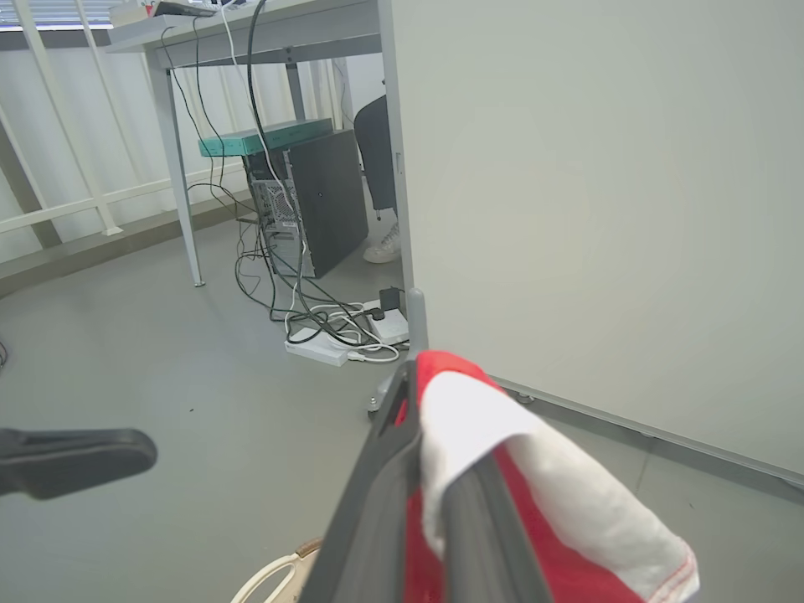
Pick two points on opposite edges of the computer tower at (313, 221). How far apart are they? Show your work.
True size ≈ 47.0 cm
Edge pixels: (298, 142), (324, 273)
Size in the image = √((324 − 298)² + (273 − 142)²) = 134 px
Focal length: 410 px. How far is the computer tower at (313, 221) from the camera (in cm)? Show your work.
Distance = focal length × true size / size in the image = 410 × 47.0 / 134 = 143.8 cm
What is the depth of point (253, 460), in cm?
82.1
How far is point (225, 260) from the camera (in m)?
1.81
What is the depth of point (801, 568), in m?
0.57
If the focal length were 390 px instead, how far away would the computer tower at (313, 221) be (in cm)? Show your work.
Distance = focal length × true size / size in the image = 390 × 47.0 / 134 = 136.8 cm
